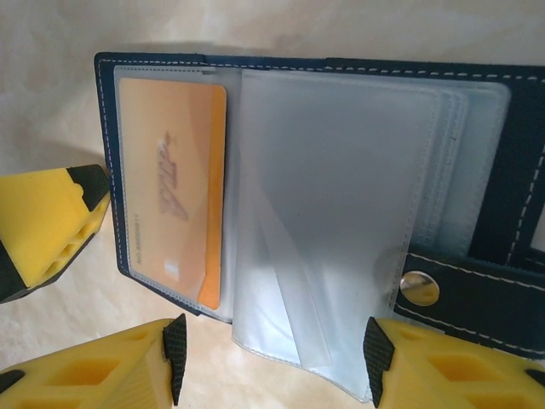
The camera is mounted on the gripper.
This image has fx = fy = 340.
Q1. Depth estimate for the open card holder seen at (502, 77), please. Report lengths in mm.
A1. 74 mm

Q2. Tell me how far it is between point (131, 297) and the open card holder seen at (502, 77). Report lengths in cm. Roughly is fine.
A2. 18 cm

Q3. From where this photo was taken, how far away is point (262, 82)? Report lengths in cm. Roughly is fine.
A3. 10 cm

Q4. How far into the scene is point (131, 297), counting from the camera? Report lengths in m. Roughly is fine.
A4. 0.18 m

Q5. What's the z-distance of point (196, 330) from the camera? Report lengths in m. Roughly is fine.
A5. 0.16 m

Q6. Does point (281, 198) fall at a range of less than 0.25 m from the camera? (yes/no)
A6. yes

